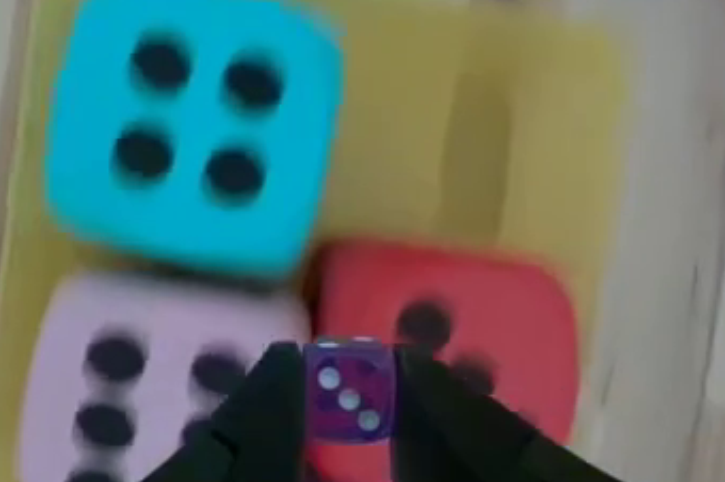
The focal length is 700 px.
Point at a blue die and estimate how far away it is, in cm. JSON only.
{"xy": [197, 97], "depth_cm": 19.0}
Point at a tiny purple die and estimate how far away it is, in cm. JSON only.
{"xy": [348, 365], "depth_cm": 10.3}
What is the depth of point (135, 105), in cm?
18.9
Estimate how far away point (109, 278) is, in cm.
20.0
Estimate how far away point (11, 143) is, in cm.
26.5
